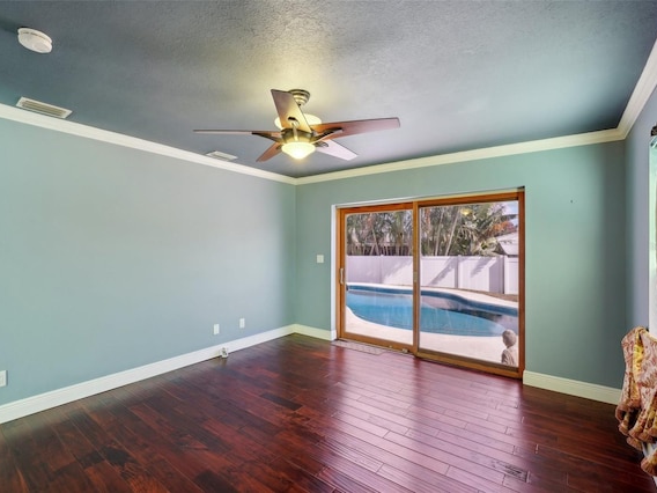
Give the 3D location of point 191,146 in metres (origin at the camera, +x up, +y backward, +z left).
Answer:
(1.15, -3.68, 1.58)

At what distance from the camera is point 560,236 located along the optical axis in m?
3.41

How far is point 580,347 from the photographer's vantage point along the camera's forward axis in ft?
10.9

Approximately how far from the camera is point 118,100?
8.27 ft

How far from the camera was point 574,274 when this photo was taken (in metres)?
3.34

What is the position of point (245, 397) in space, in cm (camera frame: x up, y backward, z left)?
(-148, -315, 81)

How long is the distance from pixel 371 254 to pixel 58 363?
12.9ft

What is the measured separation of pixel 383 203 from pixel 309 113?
2.29m

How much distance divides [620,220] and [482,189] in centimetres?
126

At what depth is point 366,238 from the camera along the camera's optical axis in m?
5.13

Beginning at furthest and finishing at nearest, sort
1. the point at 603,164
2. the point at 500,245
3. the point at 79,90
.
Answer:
the point at 500,245 → the point at 603,164 → the point at 79,90

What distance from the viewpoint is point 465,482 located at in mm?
2069

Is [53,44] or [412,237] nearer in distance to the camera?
[53,44]

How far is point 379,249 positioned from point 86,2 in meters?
4.14

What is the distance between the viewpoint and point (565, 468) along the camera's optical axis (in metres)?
2.22

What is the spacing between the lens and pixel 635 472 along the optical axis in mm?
2182

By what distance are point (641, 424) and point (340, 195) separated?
3957mm

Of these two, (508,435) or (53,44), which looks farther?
(508,435)

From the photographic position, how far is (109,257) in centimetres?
328

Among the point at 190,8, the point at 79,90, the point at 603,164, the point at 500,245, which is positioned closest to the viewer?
the point at 190,8

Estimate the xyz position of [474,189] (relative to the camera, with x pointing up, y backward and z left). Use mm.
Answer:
(681, -3913, -1734)

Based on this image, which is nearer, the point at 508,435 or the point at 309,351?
the point at 508,435

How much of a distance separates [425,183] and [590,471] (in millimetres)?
3133
